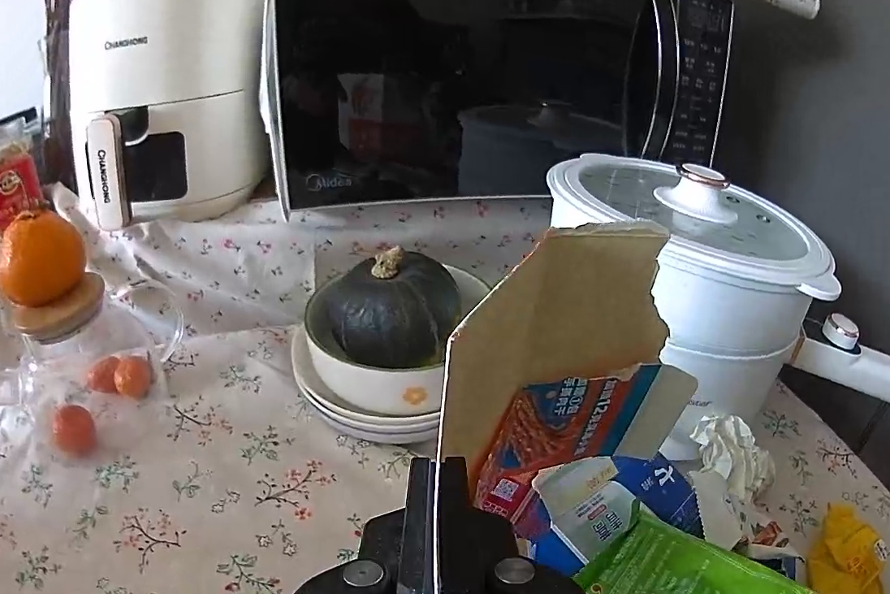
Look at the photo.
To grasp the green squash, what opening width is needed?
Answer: Something like 3.8 in.
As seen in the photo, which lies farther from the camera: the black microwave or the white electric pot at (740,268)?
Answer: The black microwave lies farther out.
